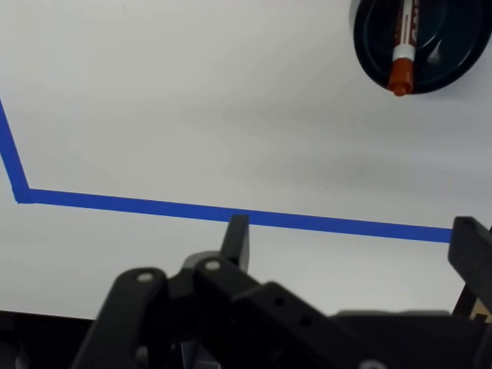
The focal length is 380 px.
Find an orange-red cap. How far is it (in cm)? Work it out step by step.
Location: (401, 82)
Edge pixels: (400, 58), (400, 96)
Span in pixels = 96 − 58 = 38 px
Real span ≈ 3.1 cm
Depth = focal length × real span / span in pixels = 380 × 3.1 / 38 = 31.0 cm
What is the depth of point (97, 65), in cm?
40.9
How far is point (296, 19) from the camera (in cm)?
36.9
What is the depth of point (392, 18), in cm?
33.3
